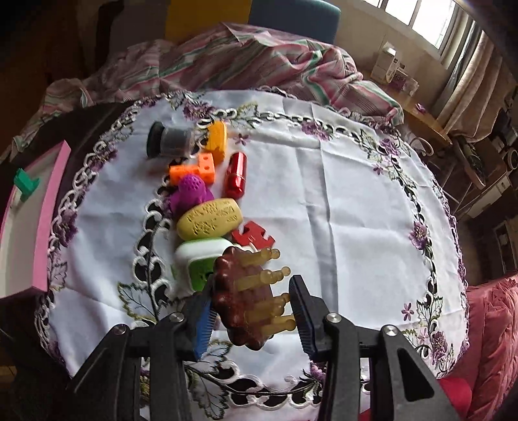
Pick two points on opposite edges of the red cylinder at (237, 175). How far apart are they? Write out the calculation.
Real span ≈ 2.6 cm
Edge pixels: (226, 174), (246, 176)
Apparent span = √((246 - 226)² + (176 - 174)²) = 20 px
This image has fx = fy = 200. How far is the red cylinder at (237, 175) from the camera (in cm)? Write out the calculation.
Depth = focal length × real span / apparent span = 200 × 2.6 / 20 = 26.0 cm
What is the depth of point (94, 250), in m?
0.191
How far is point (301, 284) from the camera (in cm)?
10.3
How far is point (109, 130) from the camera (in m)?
0.291
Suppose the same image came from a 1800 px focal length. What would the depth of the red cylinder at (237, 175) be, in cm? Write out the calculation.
Depth = focal length × real span / apparent span = 1800 × 2.6 / 20 = 234.0 cm
